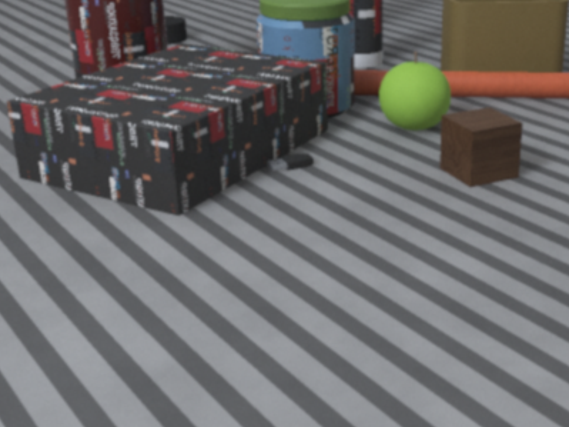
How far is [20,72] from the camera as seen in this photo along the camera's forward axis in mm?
987

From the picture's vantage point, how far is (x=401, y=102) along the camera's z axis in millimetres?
730

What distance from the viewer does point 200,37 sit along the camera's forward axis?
112.1 cm

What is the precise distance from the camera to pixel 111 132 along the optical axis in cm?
61.5

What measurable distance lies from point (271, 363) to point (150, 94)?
0.294 m

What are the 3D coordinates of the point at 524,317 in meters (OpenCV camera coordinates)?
(0.131, 0.057, 0.467)

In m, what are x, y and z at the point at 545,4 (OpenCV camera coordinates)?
(0.261, -0.209, 0.847)

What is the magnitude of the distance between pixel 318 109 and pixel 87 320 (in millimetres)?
328

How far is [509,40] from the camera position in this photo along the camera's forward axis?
862 mm

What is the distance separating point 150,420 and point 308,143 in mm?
378

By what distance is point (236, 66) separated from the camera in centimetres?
73.6

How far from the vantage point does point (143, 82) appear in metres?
0.699

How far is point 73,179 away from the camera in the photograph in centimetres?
65.5

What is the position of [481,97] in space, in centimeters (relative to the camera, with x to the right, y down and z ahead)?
(19.5, -11.5, 84.4)

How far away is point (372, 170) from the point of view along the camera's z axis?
26.62 inches
